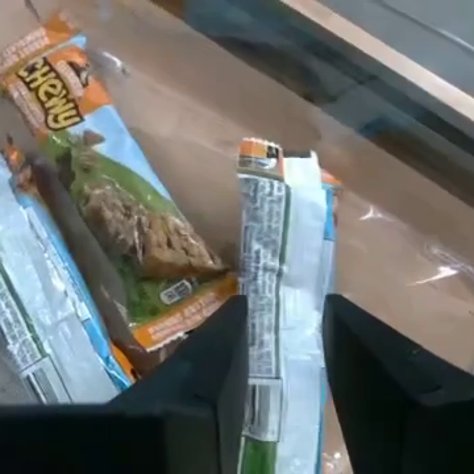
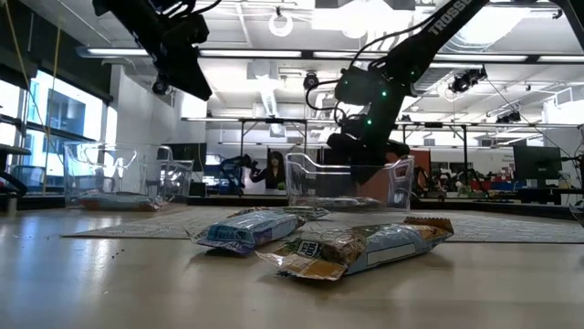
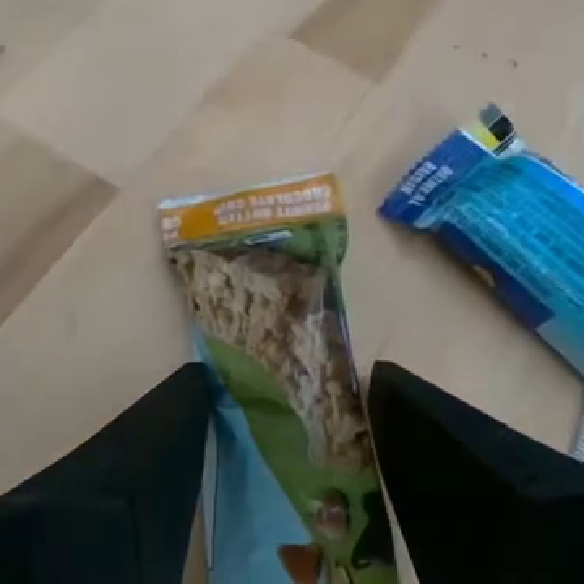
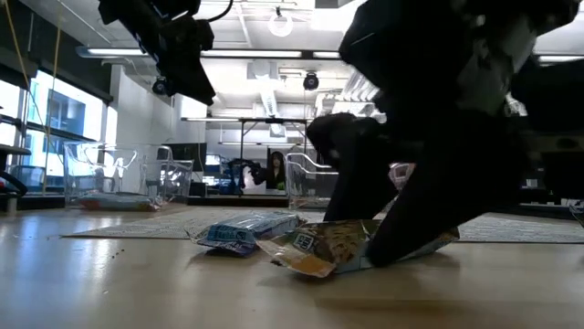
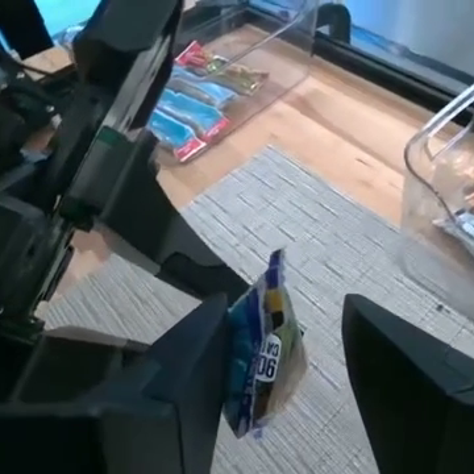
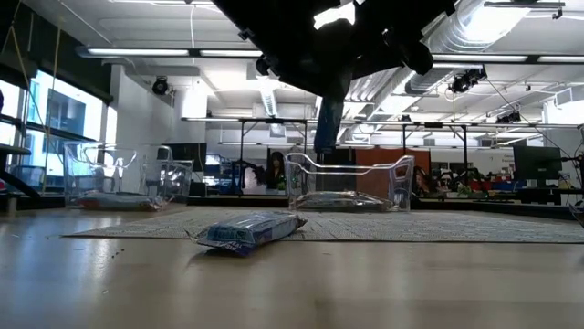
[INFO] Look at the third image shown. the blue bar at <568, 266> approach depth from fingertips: 1.4 centimetres
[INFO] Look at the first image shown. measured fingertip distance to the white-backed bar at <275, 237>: 4.1 centimetres
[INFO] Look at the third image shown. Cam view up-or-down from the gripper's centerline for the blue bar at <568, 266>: Up
